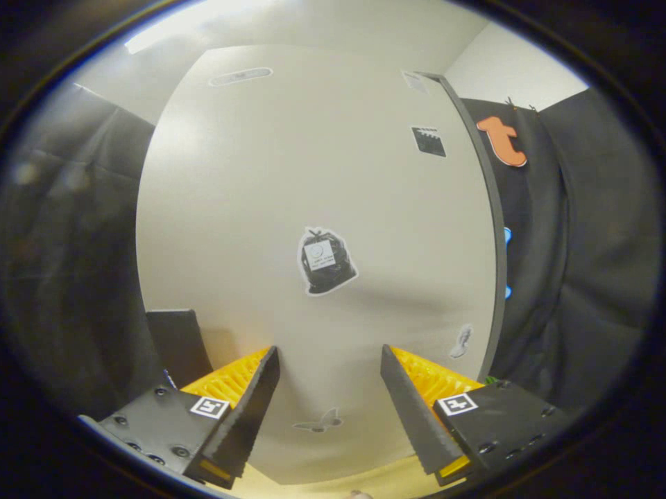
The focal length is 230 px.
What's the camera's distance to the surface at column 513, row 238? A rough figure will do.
63 cm
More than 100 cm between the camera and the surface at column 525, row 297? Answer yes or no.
no
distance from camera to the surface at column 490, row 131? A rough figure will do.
62 cm
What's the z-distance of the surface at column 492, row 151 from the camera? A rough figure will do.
63 cm
